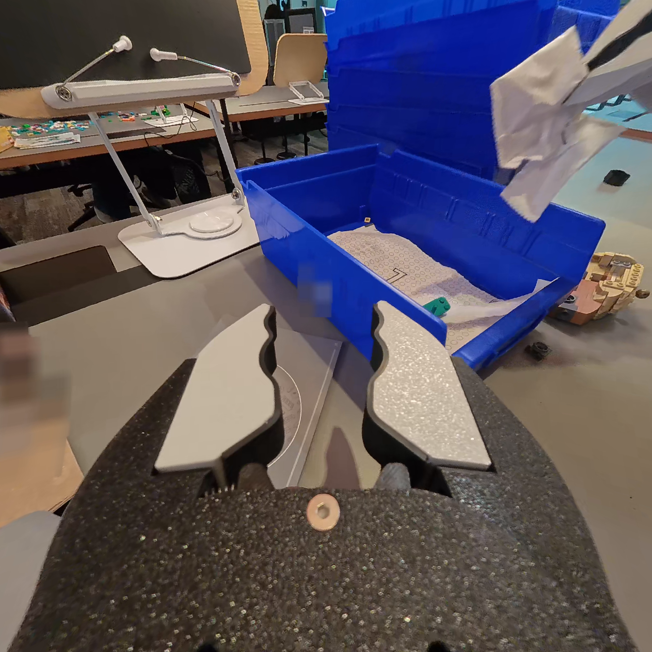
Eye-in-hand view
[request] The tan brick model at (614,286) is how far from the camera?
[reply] 10.8 inches
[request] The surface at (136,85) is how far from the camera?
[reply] 11.5 inches
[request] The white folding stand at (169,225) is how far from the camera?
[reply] 15.6 inches
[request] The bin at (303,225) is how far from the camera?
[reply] 8.6 inches
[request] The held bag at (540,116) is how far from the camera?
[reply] 8.3 inches
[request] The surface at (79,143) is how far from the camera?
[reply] 44.5 inches
